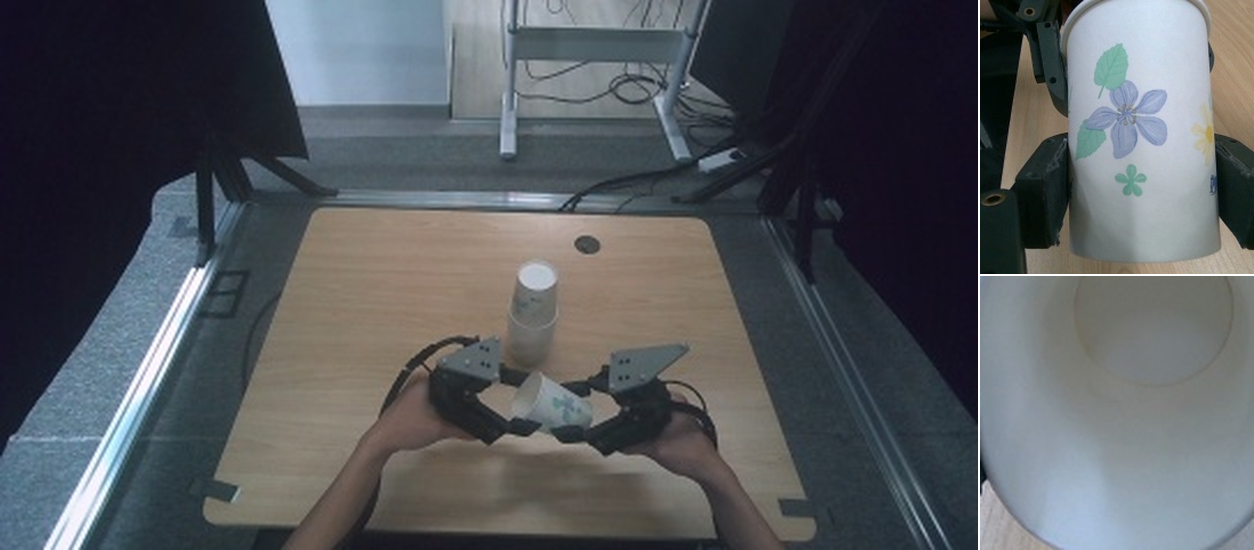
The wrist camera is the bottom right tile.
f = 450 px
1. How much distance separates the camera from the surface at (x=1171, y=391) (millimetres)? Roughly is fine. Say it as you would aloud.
One hundred fifteen millimetres
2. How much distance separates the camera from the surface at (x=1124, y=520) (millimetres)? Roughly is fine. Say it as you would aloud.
Ninety-five millimetres
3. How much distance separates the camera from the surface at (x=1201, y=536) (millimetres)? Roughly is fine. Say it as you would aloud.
Ninety millimetres
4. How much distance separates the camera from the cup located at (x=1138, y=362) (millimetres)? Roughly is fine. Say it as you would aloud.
One hundred sixteen millimetres
